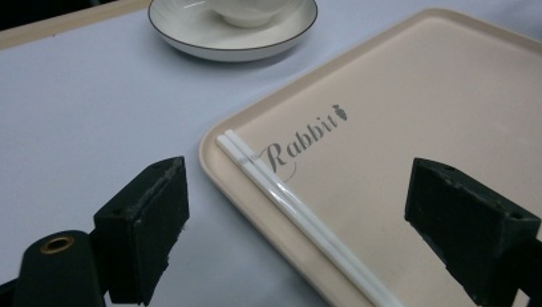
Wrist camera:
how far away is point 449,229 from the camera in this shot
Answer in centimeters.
8 centimeters
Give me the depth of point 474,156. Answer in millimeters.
226 millimeters
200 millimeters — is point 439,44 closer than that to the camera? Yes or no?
no
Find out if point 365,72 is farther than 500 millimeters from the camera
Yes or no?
no
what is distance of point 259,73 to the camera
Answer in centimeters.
29 centimeters
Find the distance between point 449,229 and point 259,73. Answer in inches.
10 inches
